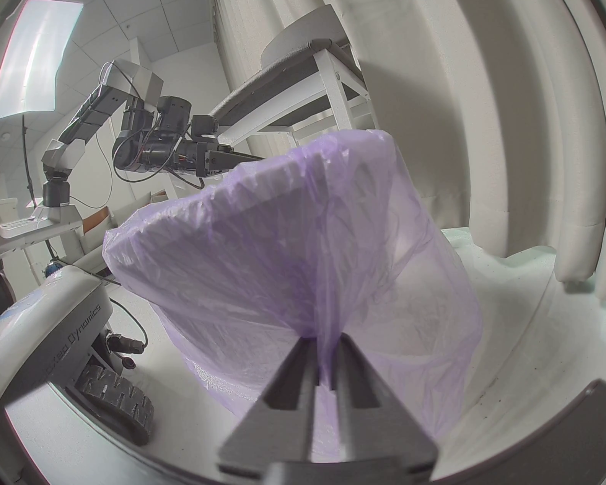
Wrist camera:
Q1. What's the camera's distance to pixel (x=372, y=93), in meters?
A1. 0.320

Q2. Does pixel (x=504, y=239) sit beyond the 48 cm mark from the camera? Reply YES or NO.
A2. NO.

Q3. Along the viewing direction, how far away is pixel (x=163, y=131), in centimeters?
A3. 25.9

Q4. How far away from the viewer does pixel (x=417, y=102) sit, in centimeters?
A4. 28.3

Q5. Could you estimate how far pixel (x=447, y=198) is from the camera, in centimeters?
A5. 34.1

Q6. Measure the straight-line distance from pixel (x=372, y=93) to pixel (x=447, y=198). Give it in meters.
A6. 0.268

